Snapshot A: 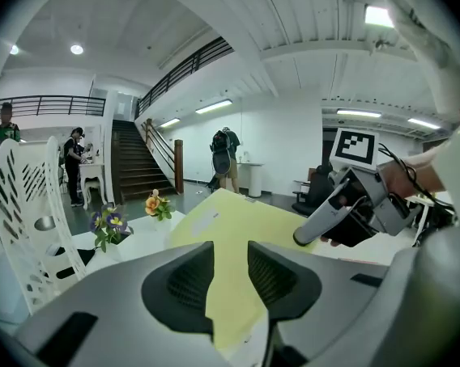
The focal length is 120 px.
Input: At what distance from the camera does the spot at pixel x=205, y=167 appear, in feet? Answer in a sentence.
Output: The camera is 13 ft from the spot at pixel x=205, y=167.
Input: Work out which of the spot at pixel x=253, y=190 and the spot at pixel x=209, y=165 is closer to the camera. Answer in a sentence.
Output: The spot at pixel x=253, y=190 is closest.
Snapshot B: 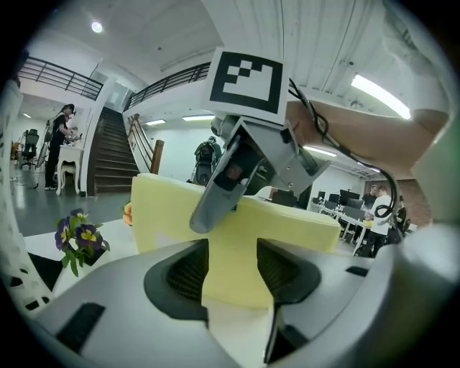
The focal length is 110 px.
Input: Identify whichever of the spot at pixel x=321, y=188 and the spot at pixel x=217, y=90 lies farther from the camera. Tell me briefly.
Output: The spot at pixel x=321, y=188, I'd say.
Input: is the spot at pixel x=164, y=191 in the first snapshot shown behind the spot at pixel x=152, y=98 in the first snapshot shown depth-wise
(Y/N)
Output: N.
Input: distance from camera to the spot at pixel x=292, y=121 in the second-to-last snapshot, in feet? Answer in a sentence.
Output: I'd estimate 8 ft.
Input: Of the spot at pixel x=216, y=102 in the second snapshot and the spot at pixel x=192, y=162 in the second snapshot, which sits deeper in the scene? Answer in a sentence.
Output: The spot at pixel x=192, y=162 in the second snapshot is the farther one.
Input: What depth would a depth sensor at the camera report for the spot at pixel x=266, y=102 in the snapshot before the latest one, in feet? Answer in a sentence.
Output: I'd estimate 9 ft.
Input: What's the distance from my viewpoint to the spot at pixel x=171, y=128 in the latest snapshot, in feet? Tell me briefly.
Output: Roughly 12 ft.
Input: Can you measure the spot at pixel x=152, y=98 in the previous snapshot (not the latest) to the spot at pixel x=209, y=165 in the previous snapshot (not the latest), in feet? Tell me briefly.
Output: About 11 ft, straight-line.
